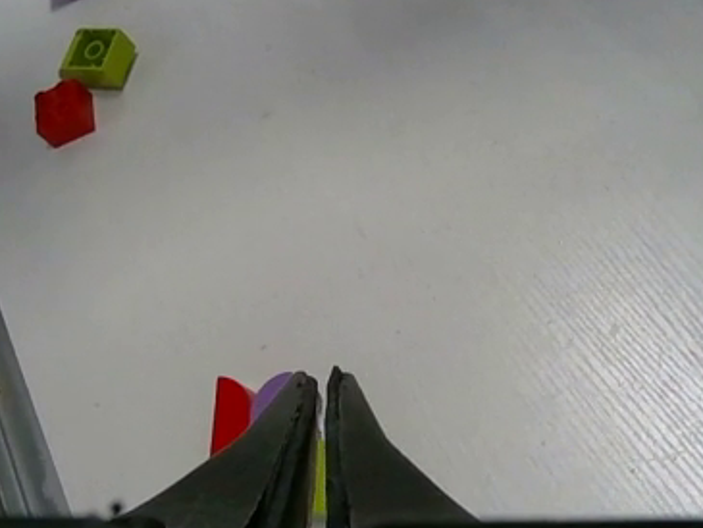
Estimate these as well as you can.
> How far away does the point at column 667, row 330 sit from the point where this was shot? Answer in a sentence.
From where the picture was taken, the point at column 667, row 330 is about 328 millimetres away.
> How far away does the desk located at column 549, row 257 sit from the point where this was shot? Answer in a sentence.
From where the picture was taken, the desk located at column 549, row 257 is about 359 millimetres away.
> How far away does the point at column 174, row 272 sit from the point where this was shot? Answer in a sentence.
From where the picture was taken, the point at column 174, row 272 is about 429 millimetres away.
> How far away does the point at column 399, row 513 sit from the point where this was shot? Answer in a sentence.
From where the picture was taken, the point at column 399, row 513 is about 79 millimetres away.
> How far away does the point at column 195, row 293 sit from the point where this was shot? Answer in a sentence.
From where the picture was taken, the point at column 195, row 293 is about 419 millimetres away.
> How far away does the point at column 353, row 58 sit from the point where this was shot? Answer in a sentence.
From where the picture was taken, the point at column 353, row 58 is about 447 millimetres away.
